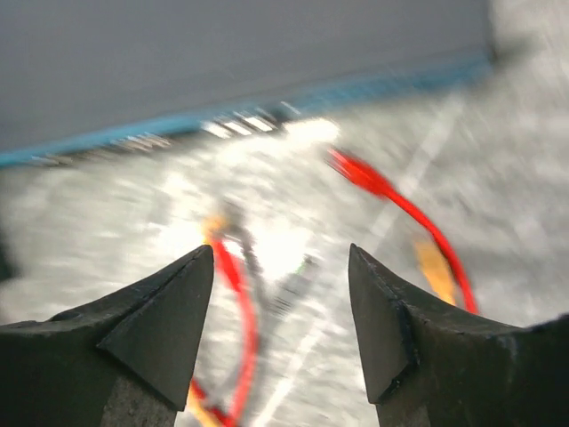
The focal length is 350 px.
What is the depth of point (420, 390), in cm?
6.4
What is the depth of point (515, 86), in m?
0.192
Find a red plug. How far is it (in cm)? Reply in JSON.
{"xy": [356, 171], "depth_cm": 22.0}
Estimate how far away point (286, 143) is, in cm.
23.1
